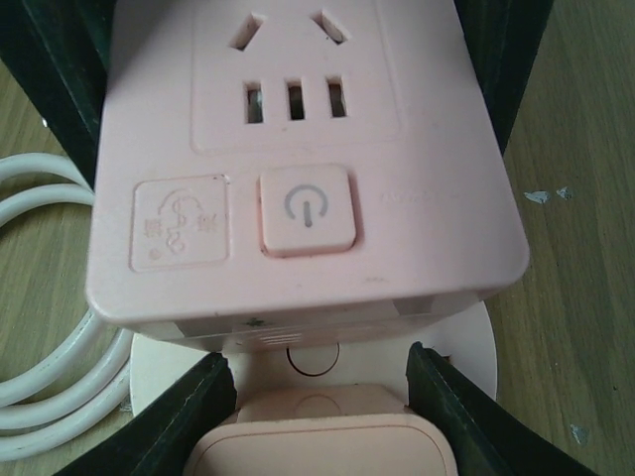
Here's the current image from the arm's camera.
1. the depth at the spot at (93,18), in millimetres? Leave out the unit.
62
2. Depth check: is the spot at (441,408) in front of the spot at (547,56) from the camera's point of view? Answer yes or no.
yes
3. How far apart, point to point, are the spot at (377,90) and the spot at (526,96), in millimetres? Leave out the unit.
141
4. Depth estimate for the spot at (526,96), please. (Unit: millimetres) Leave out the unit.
168
